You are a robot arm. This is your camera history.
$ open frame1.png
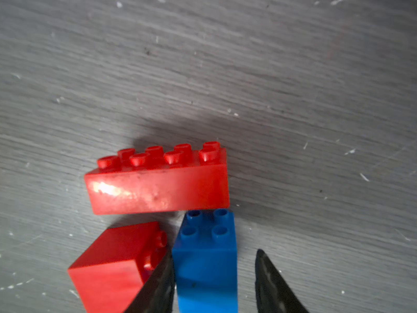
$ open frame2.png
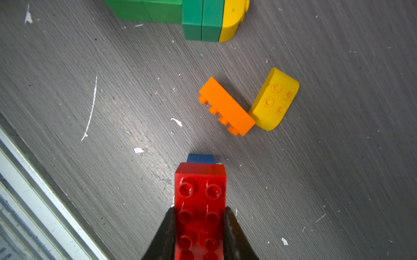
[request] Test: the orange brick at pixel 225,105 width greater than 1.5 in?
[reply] no
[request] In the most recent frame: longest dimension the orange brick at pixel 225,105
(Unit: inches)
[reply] 2.4 in
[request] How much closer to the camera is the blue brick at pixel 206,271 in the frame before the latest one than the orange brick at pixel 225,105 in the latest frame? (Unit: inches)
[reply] 2.6 in
